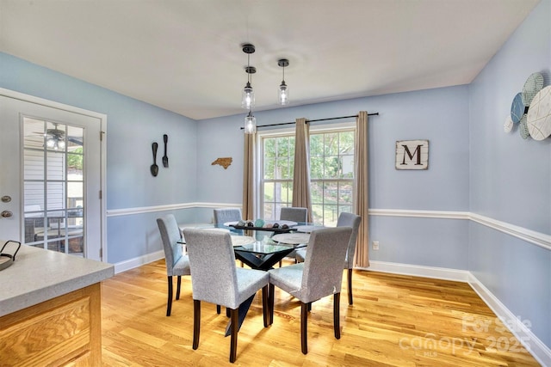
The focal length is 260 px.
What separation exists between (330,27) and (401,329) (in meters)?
2.52

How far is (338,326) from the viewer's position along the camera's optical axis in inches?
78.5

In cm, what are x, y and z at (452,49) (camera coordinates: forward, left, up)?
(232, -160, 122)

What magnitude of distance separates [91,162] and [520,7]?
4.25 meters

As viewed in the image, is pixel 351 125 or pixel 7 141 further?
pixel 351 125

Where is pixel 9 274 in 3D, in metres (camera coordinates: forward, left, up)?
(0.85, 0.88, -0.30)

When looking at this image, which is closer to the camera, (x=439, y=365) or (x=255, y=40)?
(x=439, y=365)

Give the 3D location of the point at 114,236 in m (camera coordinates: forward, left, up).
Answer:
(3.39, 2.13, -0.70)

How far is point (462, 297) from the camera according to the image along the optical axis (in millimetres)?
2701

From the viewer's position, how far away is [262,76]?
9.48ft

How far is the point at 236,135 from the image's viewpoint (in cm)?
446

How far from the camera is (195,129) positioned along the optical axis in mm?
4805

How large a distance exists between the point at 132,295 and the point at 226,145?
8.78 feet

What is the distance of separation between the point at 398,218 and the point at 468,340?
165 cm

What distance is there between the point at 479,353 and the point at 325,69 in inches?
108

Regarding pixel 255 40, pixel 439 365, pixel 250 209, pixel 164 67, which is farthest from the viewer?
pixel 250 209

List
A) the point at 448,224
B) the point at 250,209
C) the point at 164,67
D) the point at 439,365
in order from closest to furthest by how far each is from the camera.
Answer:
the point at 439,365 < the point at 164,67 < the point at 448,224 < the point at 250,209

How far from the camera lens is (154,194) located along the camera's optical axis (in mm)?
3977

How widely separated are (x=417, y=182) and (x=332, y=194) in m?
1.12

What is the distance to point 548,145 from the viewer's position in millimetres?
1646

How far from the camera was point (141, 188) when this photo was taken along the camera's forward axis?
3.76 m

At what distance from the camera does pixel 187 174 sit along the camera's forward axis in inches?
182

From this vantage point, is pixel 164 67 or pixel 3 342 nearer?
pixel 3 342
